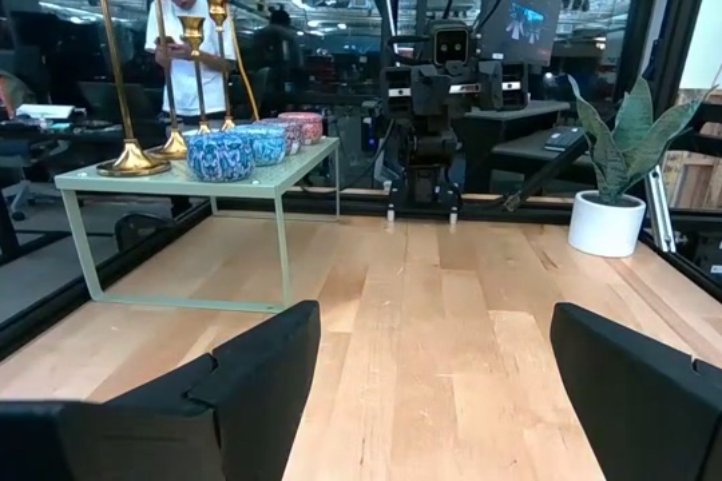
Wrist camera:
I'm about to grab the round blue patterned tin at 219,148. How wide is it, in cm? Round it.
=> Just about 6cm.
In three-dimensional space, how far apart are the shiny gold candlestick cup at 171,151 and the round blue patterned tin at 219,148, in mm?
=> 140mm or so.
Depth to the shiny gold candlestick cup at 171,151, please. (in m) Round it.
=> That's 0.50m.
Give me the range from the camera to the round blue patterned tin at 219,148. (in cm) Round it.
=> 40cm.
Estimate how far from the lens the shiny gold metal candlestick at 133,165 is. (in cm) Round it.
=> It's roughly 42cm from the lens.
